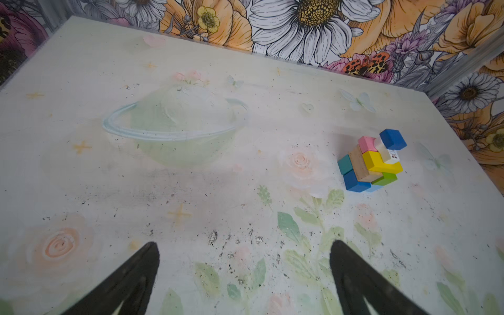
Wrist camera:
Q: lateral offset of the teal cube at (344, 163) from the end effector's fingertips.
1. right 20.7 cm 2. left 20.7 cm
=> 1
If the gripper moves 10 cm in the direction it points, is it still short of the top dark blue cube at (394, 142), or not?
1. Yes 2. No
=> 1
Estimate how much forward motion is left before the fingertips come level with the yellow brick at (373, 161).
1. 20.0 cm 2. 10.4 cm 3. 2.8 cm 4. 5.4 cm
=> 1
The yellow brick at (373, 161) is on the left or the right of the end effector?
1. left 2. right
=> 2
how much to nudge the hand left or right for the top dark blue cube at (394, 142)
1. right 25.2 cm 2. left 25.2 cm
=> 1
